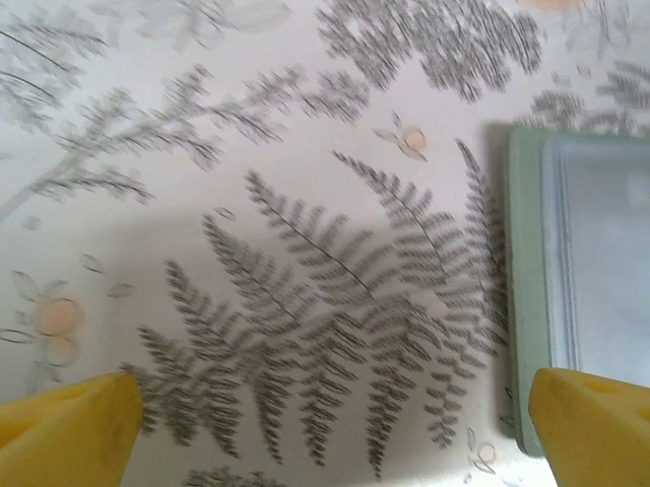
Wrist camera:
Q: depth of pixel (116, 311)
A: Around 11.9 cm.
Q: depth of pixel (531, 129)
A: Around 13.6 cm.
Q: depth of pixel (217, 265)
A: Around 12.3 cm.
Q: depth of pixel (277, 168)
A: Around 12.9 cm.
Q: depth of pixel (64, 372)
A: Around 11.5 cm.
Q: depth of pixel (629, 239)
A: Around 12.8 cm.
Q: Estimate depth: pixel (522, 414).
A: Around 12.3 cm.
